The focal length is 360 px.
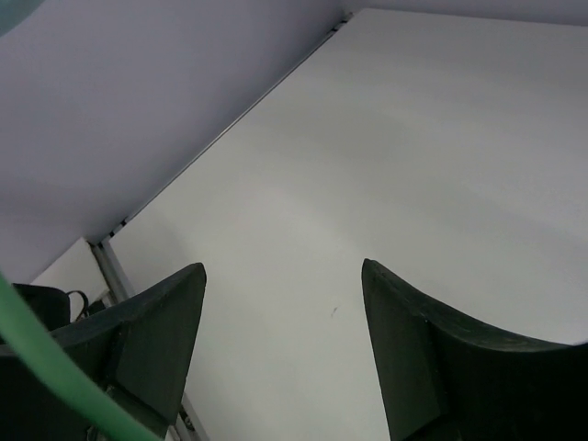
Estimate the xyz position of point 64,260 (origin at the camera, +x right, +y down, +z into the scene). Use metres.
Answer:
(-0.423, 0.068, 0.658)

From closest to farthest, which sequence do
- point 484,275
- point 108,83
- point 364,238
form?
point 484,275 → point 364,238 → point 108,83

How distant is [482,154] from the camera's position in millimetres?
431

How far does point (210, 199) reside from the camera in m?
0.597

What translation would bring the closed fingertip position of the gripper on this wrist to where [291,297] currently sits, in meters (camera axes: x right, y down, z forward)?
(0.000, 0.068, 0.279)

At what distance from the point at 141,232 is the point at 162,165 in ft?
0.556

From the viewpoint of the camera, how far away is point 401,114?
52.8cm

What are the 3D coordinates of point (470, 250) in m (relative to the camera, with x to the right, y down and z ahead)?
(0.180, 0.028, 0.372)

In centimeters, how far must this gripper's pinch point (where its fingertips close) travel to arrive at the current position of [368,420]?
24.4

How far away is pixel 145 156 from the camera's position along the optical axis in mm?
701

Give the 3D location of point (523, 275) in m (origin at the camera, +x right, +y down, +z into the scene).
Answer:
(0.213, 0.049, 0.337)

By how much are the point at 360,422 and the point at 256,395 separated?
11.2 centimetres

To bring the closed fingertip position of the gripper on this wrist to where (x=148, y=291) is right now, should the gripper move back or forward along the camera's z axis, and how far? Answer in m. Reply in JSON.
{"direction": "back", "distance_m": 0.041}

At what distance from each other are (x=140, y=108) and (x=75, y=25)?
0.153m

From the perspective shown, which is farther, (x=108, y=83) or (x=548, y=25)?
(x=108, y=83)

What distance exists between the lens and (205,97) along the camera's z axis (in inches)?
28.24

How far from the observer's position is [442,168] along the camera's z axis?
1.457ft

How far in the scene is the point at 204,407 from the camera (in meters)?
0.394

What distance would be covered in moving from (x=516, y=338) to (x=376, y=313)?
0.056 m

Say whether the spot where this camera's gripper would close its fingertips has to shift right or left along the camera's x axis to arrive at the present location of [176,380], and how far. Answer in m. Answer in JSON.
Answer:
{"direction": "left", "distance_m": 0.032}

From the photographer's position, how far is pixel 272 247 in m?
0.485

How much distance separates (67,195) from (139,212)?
0.127 m

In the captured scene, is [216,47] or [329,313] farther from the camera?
[216,47]

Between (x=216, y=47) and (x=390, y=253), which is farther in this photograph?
(x=216, y=47)

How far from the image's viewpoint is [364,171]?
1.623 ft

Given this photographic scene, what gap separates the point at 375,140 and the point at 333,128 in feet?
0.271

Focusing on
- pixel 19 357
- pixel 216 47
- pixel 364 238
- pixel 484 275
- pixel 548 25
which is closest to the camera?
pixel 19 357
